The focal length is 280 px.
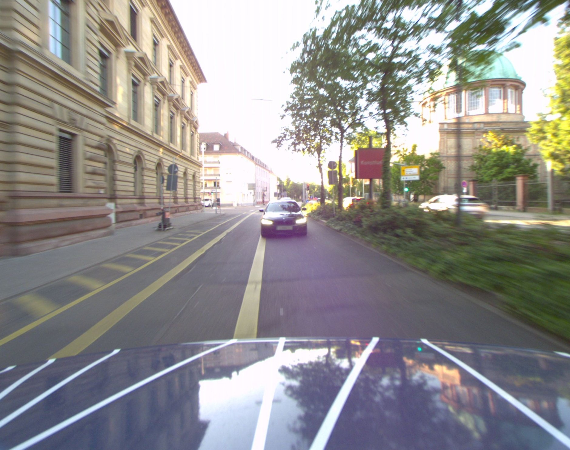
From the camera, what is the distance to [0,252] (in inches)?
288

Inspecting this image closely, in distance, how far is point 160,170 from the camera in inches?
813

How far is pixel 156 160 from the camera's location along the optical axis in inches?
755

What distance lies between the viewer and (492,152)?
95.5 ft

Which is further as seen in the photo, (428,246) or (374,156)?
(374,156)

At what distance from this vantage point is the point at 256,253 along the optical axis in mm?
8568

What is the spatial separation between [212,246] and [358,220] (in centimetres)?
564

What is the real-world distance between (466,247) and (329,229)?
27.9 feet

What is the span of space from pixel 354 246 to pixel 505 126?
36769 mm

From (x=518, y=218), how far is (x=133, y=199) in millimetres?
25754

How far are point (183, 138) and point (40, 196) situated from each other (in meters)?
20.5

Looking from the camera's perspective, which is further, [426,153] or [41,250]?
[426,153]

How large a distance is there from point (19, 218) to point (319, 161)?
1670cm

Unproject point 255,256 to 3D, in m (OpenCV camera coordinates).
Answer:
(-0.87, 0.90, 8.14)

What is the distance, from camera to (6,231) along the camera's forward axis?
740cm

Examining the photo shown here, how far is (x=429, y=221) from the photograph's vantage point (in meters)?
7.30

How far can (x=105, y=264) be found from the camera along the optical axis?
7854mm

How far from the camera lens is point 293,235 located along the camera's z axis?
40.3 ft

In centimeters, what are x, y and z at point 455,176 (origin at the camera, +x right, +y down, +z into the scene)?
(2109, -613, 3403)

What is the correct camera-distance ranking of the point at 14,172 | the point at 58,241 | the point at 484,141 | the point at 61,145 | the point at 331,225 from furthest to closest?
the point at 484,141 > the point at 331,225 > the point at 61,145 > the point at 58,241 > the point at 14,172

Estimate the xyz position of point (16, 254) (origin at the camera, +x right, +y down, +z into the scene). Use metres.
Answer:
(-7.17, 0.77, 7.39)

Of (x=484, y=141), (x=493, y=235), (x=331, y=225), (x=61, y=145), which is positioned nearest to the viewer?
(x=493, y=235)

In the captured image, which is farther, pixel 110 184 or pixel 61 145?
pixel 110 184
